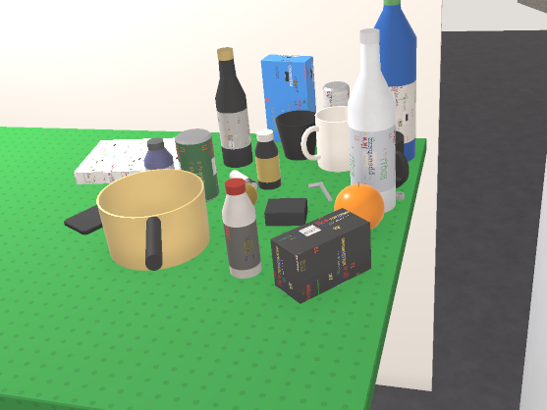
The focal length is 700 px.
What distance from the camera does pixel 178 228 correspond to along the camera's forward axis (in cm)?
106.4

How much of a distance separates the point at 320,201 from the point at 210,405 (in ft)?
1.676

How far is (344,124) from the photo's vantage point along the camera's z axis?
129.1 centimetres

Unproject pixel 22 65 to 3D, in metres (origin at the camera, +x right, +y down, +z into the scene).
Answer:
(-0.673, -0.375, 1.878)

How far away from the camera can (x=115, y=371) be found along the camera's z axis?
0.882m

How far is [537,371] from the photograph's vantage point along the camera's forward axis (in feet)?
4.358

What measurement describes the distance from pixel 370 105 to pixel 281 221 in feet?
0.791

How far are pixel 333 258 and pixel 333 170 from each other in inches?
15.24

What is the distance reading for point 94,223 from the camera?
4.005 feet

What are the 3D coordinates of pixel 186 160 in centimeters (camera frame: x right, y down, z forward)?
(-15.4, -7.9, 123.0)

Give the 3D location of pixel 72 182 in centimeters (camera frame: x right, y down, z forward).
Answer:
(-40.2, -4.4, 139.8)

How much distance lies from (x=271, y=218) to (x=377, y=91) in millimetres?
270

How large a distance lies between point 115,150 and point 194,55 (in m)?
0.393

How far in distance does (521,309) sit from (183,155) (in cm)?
153.6

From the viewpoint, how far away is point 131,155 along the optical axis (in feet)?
4.688

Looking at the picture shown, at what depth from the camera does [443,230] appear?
2.815 m

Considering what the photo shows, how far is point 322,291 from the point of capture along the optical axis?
989mm

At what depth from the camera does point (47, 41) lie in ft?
5.977
